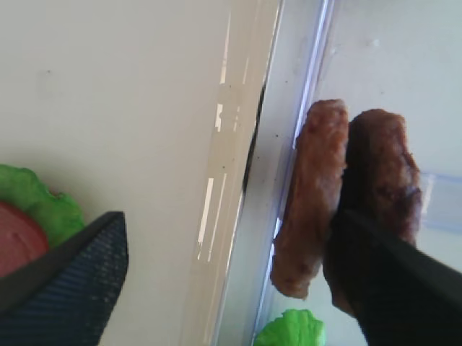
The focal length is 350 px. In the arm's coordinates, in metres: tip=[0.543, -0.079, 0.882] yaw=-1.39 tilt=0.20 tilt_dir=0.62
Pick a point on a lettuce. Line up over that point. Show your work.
Lettuce: at (297, 328)
Going straight down, the gripper lands at: (244, 171)
Gap right in the picture ≈ 0.035 m
Gap up in the picture ≈ -0.089 m
Picture right, in the arm's axes = (cos(yaw), sin(yaw)) = (cos(-1.39), sin(-1.39)) = (0.180, -0.984)
Picture up, in the arm's axes = (-sin(yaw), cos(yaw)) = (0.984, 0.180)
Move = gap right * picture right + gap up * picture up = 0.035 * (0.180, -0.984) + (-0.089) * (0.984, 0.180) = (-0.081, -0.050) m
New position = tip + move = (0.543, -0.079) + (-0.081, -0.050) = (0.462, -0.129) m
Length of the move = sqrt((-0.081)^2 + (-0.050)^2) = 0.095 m
Lined up before the move (within 0.02 m)? 0.095 >= 0.02, so no
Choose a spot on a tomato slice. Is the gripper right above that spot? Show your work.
Tomato slice: at (23, 239)
Going straight down, the gripper lands at: (244, 171)
Gap right in the picture ≈ -0.122 m
Gap up in the picture ≈ -0.035 m
Picture right, in the arm's axes = (cos(yaw), sin(yaw)) = (cos(-1.39), sin(-1.39)) = (0.180, -0.984)
Picture up, in the arm's axes = (-sin(yaw), cos(yaw)) = (0.984, 0.180)
Move = gap right * picture right + gap up * picture up = -0.122 * (0.180, -0.984) + (-0.035) * (0.984, 0.180) = (-0.056, 0.114) m
New position = tip + move = (0.543, -0.079) + (-0.056, 0.114) = (0.487, 0.035) m
Length of the move = sqrt((-0.056)^2 + 0.114^2) = 0.127 m
Lined up (within 0.02 m)? 0.127 >= 0.02, so no
